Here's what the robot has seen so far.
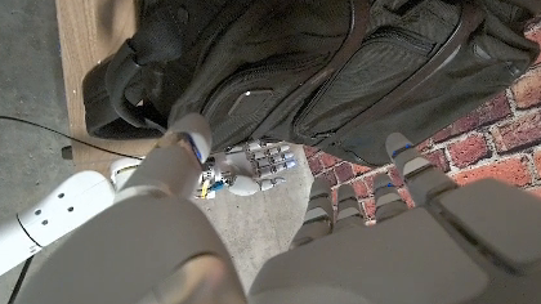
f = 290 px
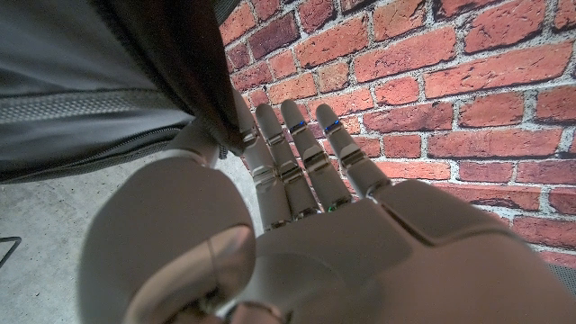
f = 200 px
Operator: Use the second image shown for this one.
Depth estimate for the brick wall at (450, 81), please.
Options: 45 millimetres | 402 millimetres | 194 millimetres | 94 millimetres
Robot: 402 millimetres
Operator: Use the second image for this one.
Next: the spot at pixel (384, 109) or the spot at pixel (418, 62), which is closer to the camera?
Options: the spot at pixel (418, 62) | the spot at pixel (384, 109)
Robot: the spot at pixel (418, 62)
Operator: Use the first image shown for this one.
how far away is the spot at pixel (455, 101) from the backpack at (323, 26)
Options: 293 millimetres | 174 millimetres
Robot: 293 millimetres
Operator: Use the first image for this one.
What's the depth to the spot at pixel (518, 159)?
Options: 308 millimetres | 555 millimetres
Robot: 555 millimetres
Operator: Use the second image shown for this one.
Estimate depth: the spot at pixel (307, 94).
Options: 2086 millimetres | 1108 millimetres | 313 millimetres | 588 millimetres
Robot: 588 millimetres
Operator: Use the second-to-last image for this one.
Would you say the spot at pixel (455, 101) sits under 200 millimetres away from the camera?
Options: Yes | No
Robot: No
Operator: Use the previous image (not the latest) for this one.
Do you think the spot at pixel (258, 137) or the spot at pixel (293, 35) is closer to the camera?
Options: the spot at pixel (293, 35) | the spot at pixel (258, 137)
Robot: the spot at pixel (293, 35)
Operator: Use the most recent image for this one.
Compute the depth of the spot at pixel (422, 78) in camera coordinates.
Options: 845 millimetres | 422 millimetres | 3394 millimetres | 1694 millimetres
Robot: 422 millimetres
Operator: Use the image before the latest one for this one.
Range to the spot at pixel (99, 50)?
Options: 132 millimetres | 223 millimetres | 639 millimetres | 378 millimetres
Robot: 378 millimetres
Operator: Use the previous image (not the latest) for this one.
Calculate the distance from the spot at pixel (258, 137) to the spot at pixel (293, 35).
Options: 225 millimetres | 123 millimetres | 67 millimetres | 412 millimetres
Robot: 225 millimetres
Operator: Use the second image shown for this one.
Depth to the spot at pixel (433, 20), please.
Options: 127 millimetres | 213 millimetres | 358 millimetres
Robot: 358 millimetres
